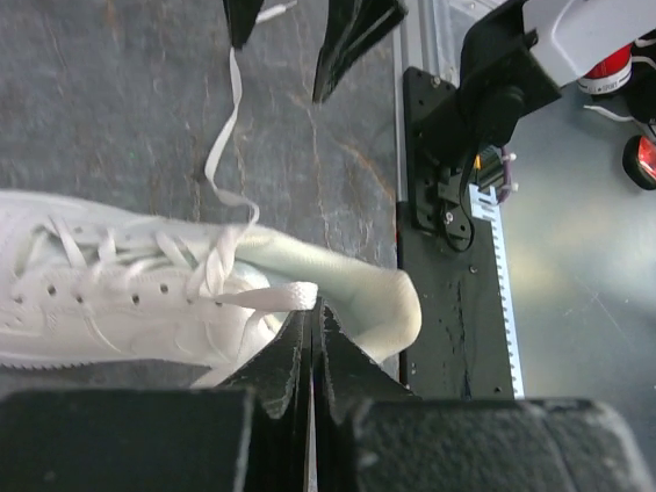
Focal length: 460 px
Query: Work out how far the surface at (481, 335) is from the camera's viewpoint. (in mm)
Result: 412 mm or so.
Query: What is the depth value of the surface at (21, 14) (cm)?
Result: Roughly 32.9 cm.
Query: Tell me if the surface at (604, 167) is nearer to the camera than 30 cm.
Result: Nope.
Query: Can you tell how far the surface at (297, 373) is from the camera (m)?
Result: Roughly 0.090 m from the viewpoint.
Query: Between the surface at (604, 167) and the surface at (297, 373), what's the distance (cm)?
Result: It's about 67.7 cm.
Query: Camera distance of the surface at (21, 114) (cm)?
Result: Looks like 30.2 cm.
